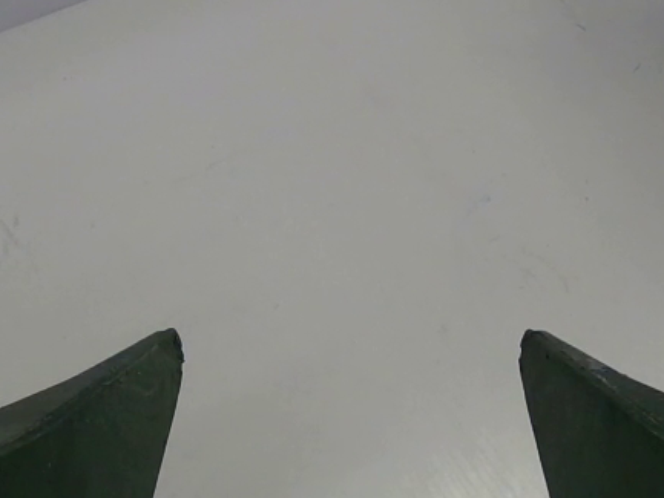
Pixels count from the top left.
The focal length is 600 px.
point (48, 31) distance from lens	59 centimeters
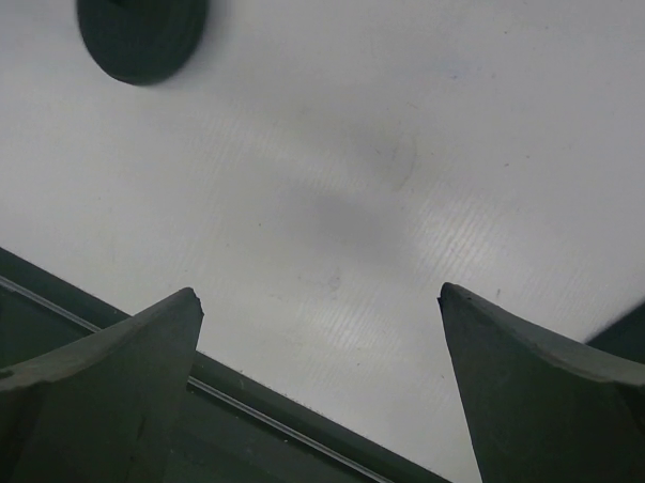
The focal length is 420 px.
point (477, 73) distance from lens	31 centimeters
